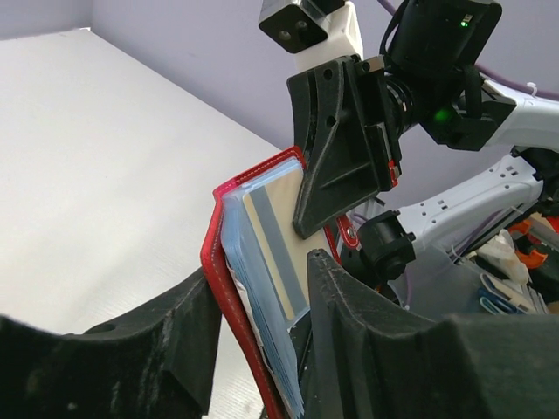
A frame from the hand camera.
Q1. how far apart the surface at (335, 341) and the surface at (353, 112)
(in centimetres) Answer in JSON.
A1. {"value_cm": 19.8}

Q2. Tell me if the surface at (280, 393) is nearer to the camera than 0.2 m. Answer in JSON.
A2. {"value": true}

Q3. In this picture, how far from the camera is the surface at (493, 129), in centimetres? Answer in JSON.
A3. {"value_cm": 32.3}

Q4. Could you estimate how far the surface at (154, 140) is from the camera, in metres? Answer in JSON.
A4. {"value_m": 0.632}

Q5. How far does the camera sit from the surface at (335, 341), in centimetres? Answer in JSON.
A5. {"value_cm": 7.6}

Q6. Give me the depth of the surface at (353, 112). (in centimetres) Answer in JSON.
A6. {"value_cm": 24.3}

